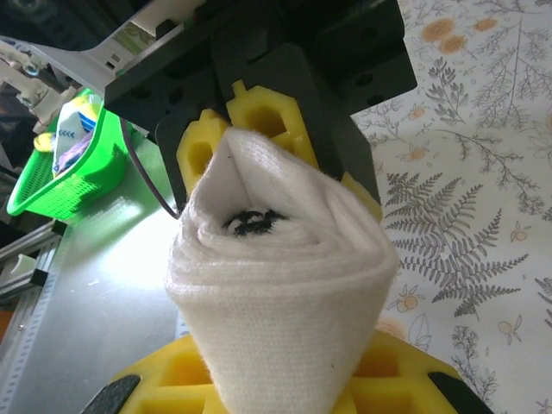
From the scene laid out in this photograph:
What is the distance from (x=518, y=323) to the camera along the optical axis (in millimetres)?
236

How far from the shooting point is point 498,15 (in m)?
0.384

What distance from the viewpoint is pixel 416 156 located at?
0.350m

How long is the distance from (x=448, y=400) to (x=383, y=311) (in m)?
0.251

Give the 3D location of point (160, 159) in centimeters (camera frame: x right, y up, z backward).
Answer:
(-22.1, 8.7, -63.0)

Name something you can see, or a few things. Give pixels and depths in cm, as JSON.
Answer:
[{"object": "green basket", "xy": [59, 164], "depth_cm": 70.3}]

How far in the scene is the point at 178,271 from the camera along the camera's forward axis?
0.198 feet

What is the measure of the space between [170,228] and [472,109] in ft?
1.397

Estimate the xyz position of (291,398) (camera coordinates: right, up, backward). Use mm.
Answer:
(2, -29, -50)

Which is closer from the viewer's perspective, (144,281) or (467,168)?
(467,168)

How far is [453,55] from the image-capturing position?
391mm

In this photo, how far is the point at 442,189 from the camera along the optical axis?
316 mm

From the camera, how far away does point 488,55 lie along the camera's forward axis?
1.192ft

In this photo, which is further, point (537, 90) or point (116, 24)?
point (537, 90)

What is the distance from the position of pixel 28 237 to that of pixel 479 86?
0.899 metres

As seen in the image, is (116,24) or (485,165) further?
(485,165)

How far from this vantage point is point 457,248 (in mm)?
283

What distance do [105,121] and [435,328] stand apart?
61.9cm
